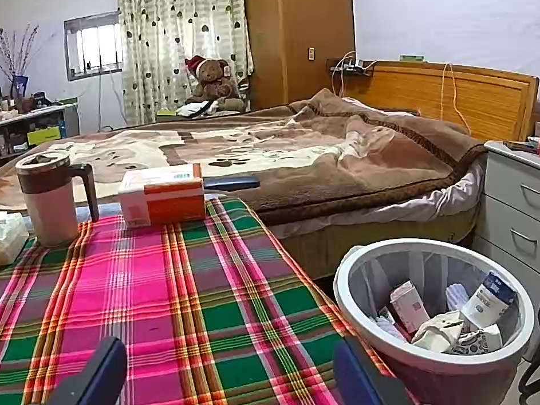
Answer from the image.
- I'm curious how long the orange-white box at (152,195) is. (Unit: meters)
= 0.128
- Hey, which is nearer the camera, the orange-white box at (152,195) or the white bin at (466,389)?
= white bin
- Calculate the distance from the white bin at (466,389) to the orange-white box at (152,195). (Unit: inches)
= 18.5
